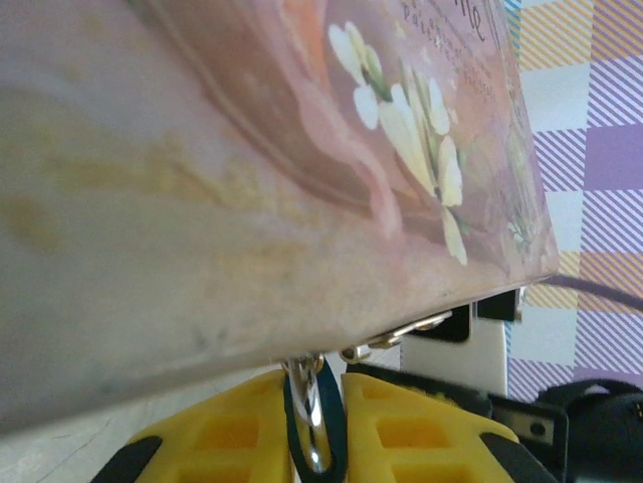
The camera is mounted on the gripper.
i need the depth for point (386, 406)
7.2cm
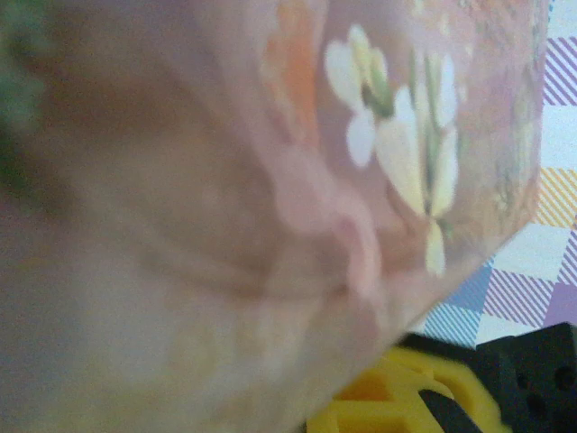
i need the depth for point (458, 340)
64.9cm
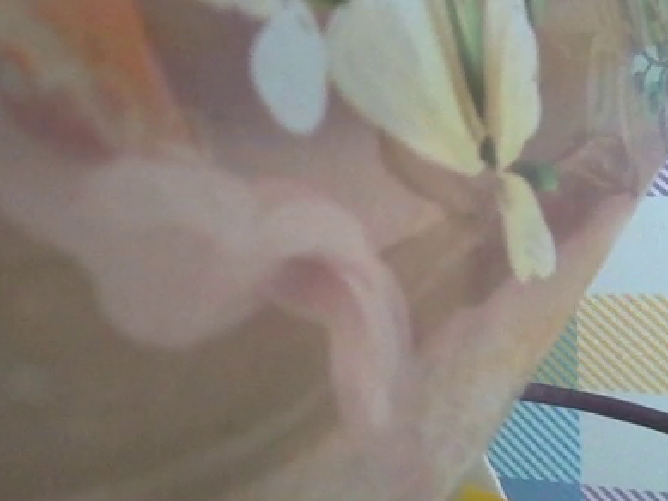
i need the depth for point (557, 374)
65.6cm
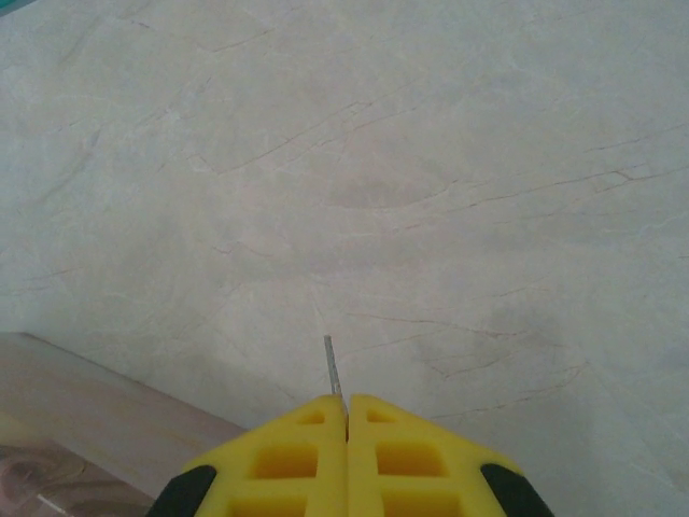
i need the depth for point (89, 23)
26.4cm
